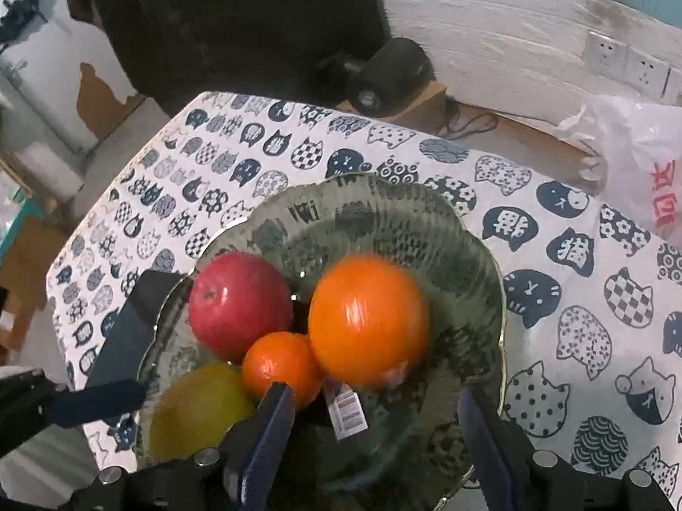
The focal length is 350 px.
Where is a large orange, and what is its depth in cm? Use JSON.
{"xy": [369, 315], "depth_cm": 15.4}
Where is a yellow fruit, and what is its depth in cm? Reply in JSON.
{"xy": [198, 408], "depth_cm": 16.4}
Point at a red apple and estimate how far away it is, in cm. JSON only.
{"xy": [238, 302], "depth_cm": 19.5}
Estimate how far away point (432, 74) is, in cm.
74.2
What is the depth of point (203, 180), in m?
0.355
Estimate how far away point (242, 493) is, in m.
0.068
